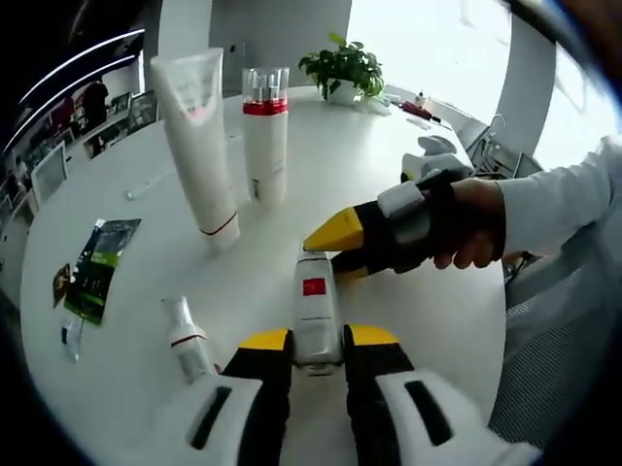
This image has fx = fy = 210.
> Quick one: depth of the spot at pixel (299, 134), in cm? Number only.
44.6
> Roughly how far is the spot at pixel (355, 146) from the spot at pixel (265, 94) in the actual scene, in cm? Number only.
30.8
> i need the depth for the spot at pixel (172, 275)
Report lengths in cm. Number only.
17.0
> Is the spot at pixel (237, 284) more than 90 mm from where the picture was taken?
Yes.
